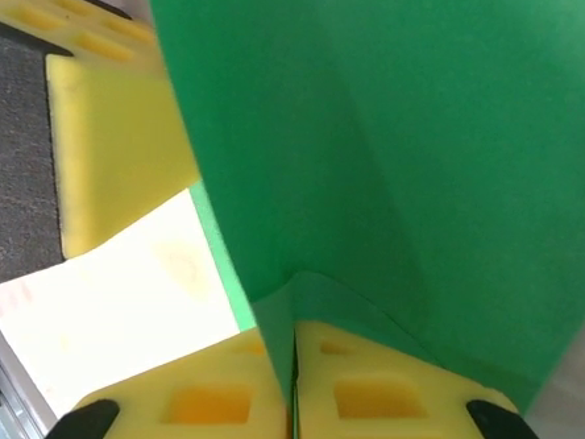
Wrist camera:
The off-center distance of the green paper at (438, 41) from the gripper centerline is 2 cm to the right.
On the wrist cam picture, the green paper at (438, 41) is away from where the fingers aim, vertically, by 5 cm up.
